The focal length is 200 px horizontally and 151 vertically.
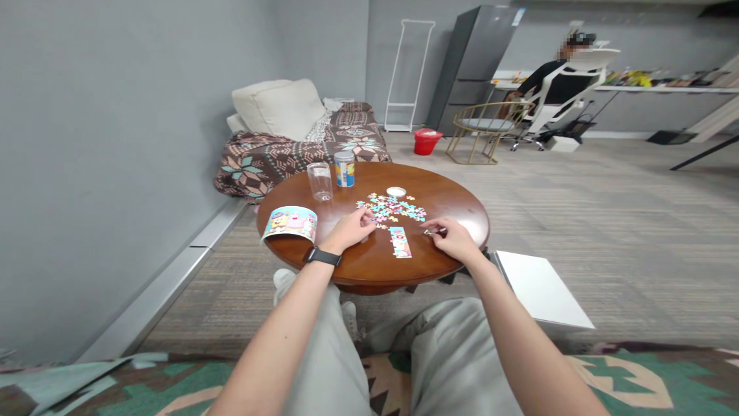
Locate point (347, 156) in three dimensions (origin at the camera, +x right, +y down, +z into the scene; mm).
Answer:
(-60, -183, 543)

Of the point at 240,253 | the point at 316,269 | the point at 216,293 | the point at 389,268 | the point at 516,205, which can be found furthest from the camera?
the point at 516,205

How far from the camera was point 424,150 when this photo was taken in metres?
2.282

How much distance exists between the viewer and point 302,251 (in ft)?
1.239

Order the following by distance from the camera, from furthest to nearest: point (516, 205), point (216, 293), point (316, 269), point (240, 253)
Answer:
point (516, 205) → point (240, 253) → point (216, 293) → point (316, 269)

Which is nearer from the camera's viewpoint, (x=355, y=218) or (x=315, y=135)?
(x=355, y=218)

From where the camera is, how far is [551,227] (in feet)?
4.536

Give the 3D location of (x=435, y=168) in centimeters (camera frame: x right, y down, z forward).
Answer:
(67.5, -54.7, 212.5)

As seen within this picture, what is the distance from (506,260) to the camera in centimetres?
91.4

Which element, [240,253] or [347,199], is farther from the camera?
[240,253]

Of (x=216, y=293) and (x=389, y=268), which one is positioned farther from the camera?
(x=216, y=293)

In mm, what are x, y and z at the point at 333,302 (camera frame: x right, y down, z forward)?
(-71, 249, 391)

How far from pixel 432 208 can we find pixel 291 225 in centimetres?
34.9

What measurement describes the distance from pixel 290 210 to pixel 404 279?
291 millimetres

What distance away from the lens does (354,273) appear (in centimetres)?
36.4

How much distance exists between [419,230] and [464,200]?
0.709 feet

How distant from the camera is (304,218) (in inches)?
16.56

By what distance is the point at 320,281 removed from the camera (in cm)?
30.7

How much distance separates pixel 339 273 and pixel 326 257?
6.0 cm

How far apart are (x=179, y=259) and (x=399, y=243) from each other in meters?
1.110

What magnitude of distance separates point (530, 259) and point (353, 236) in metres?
0.951

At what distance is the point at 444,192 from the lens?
23.66 inches

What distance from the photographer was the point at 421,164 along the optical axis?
214.0 centimetres
